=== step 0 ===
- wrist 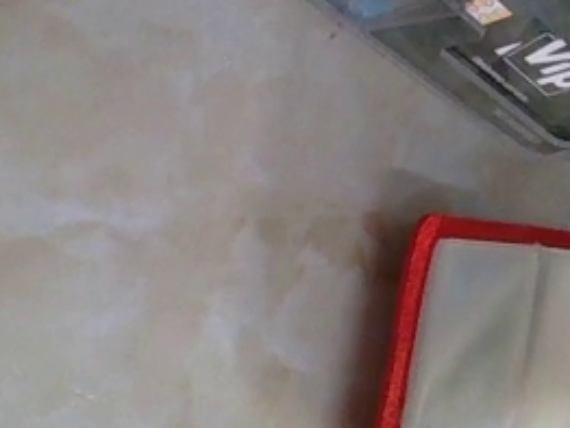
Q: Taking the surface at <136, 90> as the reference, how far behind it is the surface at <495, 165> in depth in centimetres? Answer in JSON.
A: {"result_cm": 9.4}
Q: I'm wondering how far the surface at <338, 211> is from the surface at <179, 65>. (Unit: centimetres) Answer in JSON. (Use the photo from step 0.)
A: {"result_cm": 6.4}
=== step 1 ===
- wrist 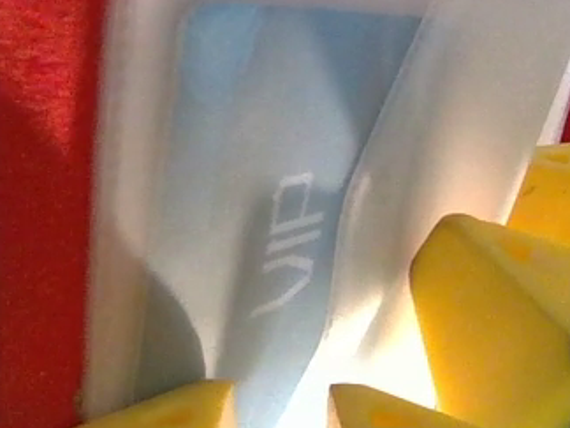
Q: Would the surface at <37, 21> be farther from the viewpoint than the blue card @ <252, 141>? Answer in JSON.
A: {"result": false}
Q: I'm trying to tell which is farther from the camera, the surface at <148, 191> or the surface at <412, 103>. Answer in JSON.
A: {"result": "surface at <412, 103>"}
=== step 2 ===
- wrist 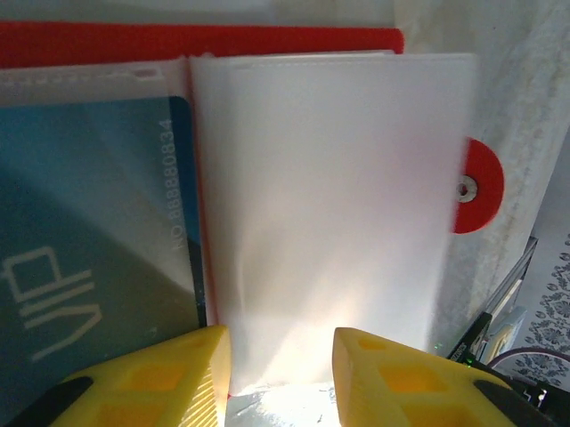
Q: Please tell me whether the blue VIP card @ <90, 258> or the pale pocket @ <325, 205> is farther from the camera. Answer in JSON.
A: {"result": "pale pocket"}
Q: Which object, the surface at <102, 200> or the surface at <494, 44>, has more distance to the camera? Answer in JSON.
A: {"result": "surface at <494, 44>"}
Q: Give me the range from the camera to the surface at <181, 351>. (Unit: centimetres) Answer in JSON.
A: {"result_cm": 7.4}
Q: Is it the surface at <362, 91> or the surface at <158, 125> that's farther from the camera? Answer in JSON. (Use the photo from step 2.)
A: {"result": "surface at <362, 91>"}
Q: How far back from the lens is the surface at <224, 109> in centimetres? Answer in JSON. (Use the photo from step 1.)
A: {"result_cm": 8.2}
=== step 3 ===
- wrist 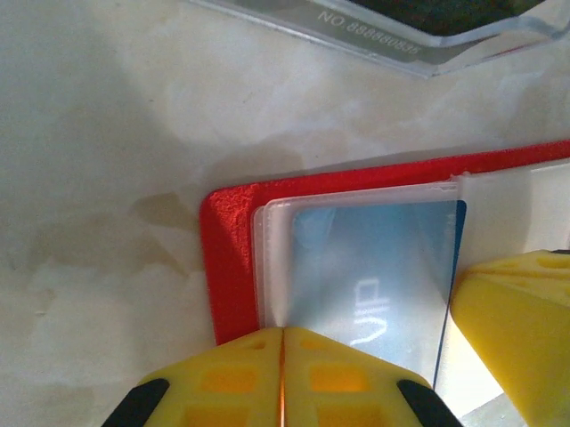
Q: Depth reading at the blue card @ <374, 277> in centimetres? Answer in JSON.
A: {"result_cm": 10.2}
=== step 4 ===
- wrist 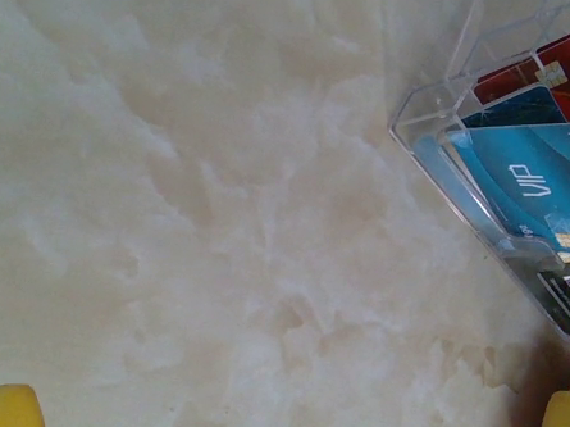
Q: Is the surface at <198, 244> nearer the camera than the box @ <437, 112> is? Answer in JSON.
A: {"result": true}
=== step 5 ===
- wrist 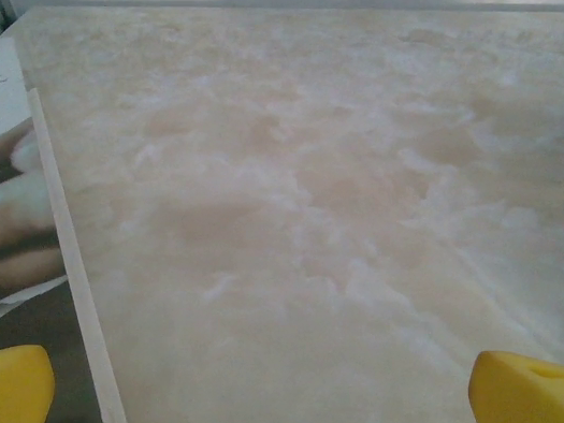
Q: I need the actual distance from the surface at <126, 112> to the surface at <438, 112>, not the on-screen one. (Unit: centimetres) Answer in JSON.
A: {"result_cm": 20.5}
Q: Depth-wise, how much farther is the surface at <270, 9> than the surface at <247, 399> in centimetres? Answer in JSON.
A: {"result_cm": 24.1}
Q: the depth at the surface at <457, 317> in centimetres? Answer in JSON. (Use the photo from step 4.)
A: {"result_cm": 24.6}
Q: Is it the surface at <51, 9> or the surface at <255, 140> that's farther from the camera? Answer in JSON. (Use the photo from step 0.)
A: {"result": "surface at <255, 140>"}
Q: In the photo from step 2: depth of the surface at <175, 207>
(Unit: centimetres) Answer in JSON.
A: {"result_cm": 7.1}
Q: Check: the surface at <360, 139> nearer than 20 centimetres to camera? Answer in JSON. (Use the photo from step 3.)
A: {"result": true}
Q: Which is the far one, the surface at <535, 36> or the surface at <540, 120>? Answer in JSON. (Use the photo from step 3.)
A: {"result": "surface at <540, 120>"}
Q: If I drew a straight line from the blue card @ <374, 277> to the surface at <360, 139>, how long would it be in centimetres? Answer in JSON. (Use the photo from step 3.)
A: {"result_cm": 4.0}
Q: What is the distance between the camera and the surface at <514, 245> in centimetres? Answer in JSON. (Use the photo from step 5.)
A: {"result_cm": 20.5}
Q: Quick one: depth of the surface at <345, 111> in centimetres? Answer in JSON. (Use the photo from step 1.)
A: {"result_cm": 10.1}
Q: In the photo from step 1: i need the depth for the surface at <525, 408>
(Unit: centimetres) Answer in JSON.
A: {"result_cm": 9.3}
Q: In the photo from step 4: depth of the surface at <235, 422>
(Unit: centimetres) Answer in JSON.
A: {"result_cm": 18.1}
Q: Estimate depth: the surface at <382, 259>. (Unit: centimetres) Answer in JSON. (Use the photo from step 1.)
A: {"result_cm": 12.0}
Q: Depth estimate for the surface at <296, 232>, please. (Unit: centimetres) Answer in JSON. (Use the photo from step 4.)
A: {"result_cm": 19.1}
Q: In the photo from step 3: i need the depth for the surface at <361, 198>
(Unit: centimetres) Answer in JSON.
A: {"result_cm": 9.3}
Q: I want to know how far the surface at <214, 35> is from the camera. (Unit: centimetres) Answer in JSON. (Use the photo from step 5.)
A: {"result_cm": 35.3}
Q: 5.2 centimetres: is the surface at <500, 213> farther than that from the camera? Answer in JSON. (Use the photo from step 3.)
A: {"result": true}
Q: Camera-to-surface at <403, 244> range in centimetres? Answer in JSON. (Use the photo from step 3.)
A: {"result_cm": 10.3}
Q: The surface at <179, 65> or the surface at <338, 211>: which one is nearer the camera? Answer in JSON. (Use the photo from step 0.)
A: {"result": "surface at <179, 65>"}
